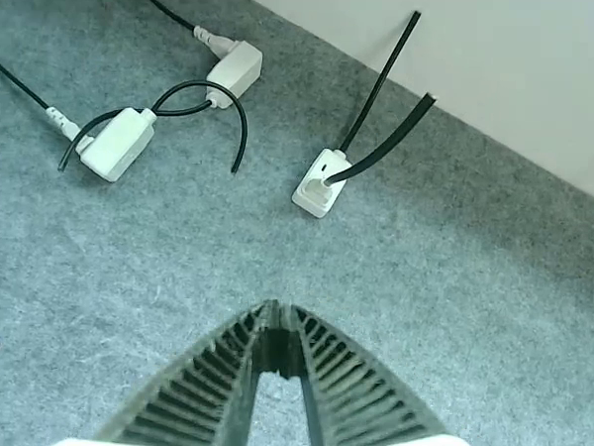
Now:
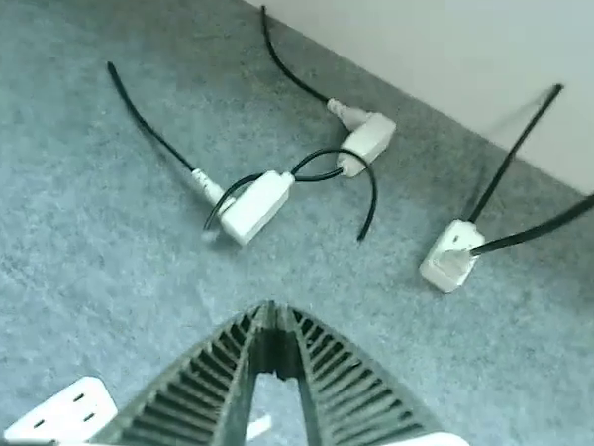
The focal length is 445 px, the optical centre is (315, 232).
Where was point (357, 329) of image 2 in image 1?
[231, 255]
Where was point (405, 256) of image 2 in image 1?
[279, 185]
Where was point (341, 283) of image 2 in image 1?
[215, 215]
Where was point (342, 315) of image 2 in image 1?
[216, 244]
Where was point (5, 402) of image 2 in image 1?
out of view
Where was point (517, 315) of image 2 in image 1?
[384, 234]
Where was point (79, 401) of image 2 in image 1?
out of view
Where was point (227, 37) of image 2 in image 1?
out of view
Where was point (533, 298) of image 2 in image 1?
[399, 218]
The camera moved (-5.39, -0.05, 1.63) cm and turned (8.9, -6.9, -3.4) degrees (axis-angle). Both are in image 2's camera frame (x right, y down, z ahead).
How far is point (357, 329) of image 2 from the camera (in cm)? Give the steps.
Same point in image 1: (231, 255)
Lens distortion: small
Without the rotation = (231, 255) rotated by (-8.9, 6.9, 3.4) degrees = (281, 321)
Disparity in x = 281 - 357 = -76 px
Pixels from centre = 281 - 315 = -34 px
Depth = (focal length * move right - pixels from centre * move ahead) / disparity = (445 * (-5.39) - (-34) * 1.63) / (-76) = (-2398.55 - (-55.42)) / (-76) = -2343.13 / (-76) = 30.8 cm
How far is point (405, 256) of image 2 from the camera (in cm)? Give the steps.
Same point in image 1: (279, 185)
Lens distortion: small
Without the rotation = (279, 185) rotated by (-8.9, 6.9, 3.4) degrees = (334, 254)
Disparity in x = 334 - 405 = -71 px
Pixels from centre = 334 - 315 = 19 px
Depth = (focal length * move right - pixels from centre * move ahead) / disparity = (445 * (-5.39) - 19 * 1.63) / (-71) = (-2398.55 - 30.97) / (-71) = -2429.52 / (-71) = 34.2 cm
